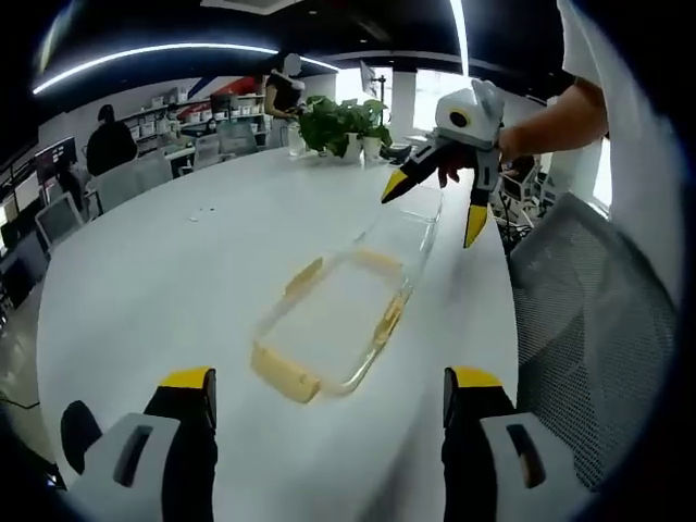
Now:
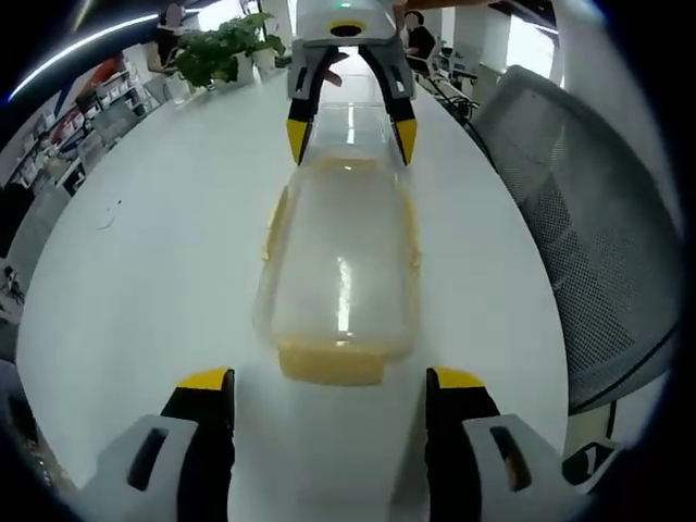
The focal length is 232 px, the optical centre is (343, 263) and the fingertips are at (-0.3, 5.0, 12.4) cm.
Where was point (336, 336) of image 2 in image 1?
[297, 358]
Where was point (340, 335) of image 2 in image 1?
[299, 359]
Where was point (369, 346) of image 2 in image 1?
[313, 373]
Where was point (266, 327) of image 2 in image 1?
[258, 335]
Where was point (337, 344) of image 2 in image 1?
[294, 362]
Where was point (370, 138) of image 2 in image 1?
[411, 245]
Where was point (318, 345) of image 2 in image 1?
[280, 356]
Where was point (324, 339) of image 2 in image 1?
[287, 356]
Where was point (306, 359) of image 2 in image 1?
[268, 362]
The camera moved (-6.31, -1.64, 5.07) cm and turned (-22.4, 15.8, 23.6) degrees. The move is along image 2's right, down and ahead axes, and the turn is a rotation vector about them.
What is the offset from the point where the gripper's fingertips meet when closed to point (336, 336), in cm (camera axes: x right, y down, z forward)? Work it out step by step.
In image 1: (297, 358)
Lens distortion: small
With the camera's turn undone = (297, 358) rotated by (22.4, -15.8, -23.6) degrees = (258, 291)
Parallax in x = 258 - 336 = -78 px
Pixels from centre = 258 - 343 = -85 px
Depth = (focal length * move right - pixels from centre * move ahead) / parallax = (232 * (-6.31) - (-85) * 5.07) / (-78) = (-1463.92 - (-430.95)) / (-78) = -1032.97 / (-78) = 13.2 cm
Right of the camera: about -0.4 cm
Down from the camera: about 4.4 cm
From the fingertips = (right, down, depth) - fingertips = (-0.4, 4.4, 13.2) - (-0.3, 5.0, 12.4) = (-0.1, -0.6, 0.8) cm
Between the fingers? maybe
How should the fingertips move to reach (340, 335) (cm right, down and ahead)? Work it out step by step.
In image 1: (299, 359)
Lens distortion: small
With the camera's turn undone = (299, 359) rotated by (22.4, -15.8, -23.6) degrees = (261, 290)
Parallax in x = 261 - 340 = -79 px
Pixels from centre = 261 - 343 = -82 px
Depth = (focal length * move right - pixels from centre * move ahead) / parallax = (232 * (-6.31) - (-82) * 5.07) / (-79) = (-1463.92 - (-415.74)) / (-79) = -1048.18 / (-79) = 13.3 cm
Right of the camera: about -0.2 cm
Down from the camera: about 4.3 cm
From the fingertips = (right, down, depth) - fingertips = (-0.2, 4.3, 13.3) - (-0.3, 5.0, 12.4) = (0.1, -0.7, 0.9) cm
Between the fingers? maybe
